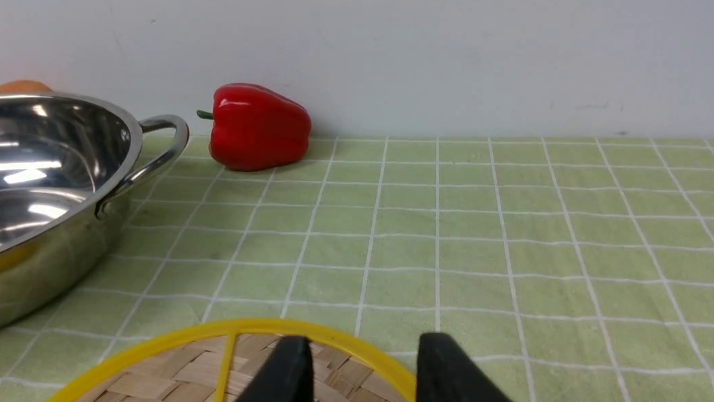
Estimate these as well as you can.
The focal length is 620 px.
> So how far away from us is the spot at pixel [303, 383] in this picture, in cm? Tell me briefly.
9.9 centimeters, roughly.
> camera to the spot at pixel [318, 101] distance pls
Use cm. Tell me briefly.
59.6 centimeters from the camera.
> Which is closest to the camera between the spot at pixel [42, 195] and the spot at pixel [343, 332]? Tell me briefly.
The spot at pixel [343, 332] is closer.
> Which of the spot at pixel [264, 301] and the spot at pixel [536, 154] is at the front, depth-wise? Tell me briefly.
Should be the spot at pixel [264, 301].
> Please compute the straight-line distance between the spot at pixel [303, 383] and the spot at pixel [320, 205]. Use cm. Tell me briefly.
I get 40.5 centimeters.
